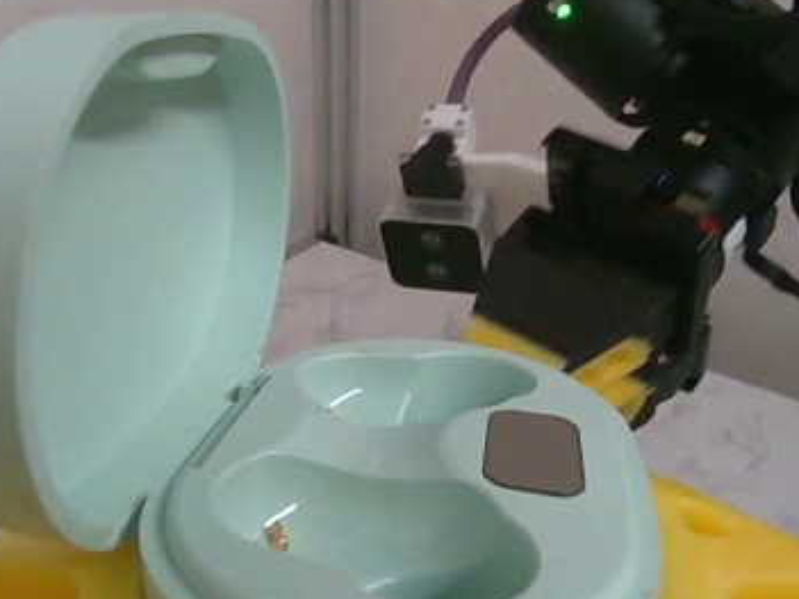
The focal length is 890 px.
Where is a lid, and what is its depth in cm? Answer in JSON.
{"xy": [96, 247], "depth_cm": 7.6}
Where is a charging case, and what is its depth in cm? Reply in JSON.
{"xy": [399, 543], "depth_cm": 6.9}
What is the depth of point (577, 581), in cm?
5.8
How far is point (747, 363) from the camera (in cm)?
77.6
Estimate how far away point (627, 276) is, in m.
0.282
